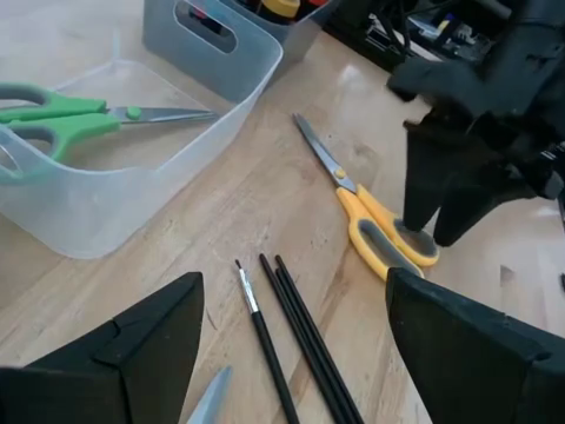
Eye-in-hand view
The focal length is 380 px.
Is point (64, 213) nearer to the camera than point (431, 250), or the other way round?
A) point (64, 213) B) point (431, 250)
A
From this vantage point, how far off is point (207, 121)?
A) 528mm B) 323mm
B
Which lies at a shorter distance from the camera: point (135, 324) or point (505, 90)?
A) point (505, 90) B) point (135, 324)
B
